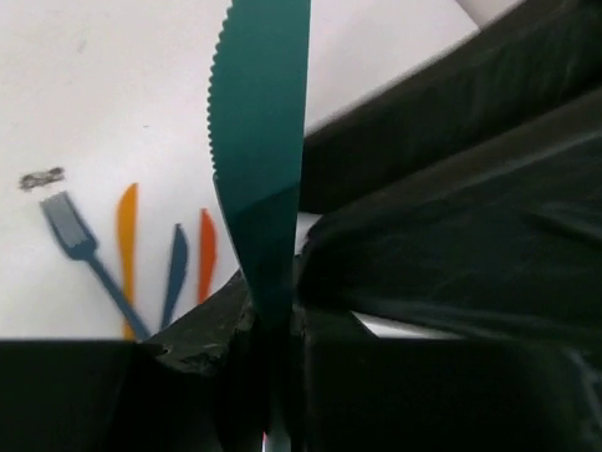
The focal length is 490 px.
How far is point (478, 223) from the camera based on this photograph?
2.88 inches

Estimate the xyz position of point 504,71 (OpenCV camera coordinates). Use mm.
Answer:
(39, -30, 92)

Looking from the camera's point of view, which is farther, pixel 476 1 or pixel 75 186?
pixel 476 1

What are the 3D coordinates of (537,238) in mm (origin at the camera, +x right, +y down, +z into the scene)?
(36, 2, 75)

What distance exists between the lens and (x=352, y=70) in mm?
521

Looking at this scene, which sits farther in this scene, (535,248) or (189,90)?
(189,90)

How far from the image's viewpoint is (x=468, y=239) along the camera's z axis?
0.247 ft

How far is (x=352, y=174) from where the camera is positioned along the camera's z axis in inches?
3.84

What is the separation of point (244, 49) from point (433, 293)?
0.163 feet

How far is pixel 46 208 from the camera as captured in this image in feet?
1.105

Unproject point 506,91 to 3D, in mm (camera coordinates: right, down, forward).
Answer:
(40, -26, 94)

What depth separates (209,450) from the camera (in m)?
0.065

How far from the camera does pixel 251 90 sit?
7.0 cm

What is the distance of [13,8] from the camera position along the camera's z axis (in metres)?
0.360

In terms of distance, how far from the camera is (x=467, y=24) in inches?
25.82

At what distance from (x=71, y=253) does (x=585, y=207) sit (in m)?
0.332

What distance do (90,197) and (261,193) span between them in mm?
311

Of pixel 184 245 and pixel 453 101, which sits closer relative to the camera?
pixel 453 101

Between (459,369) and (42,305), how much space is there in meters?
0.343

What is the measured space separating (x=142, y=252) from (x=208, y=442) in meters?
0.317

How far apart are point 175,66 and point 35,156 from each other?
140mm

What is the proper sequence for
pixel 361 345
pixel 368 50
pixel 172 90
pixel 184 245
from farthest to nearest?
1. pixel 368 50
2. pixel 172 90
3. pixel 184 245
4. pixel 361 345

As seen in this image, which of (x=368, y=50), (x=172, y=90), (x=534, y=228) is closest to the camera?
(x=534, y=228)
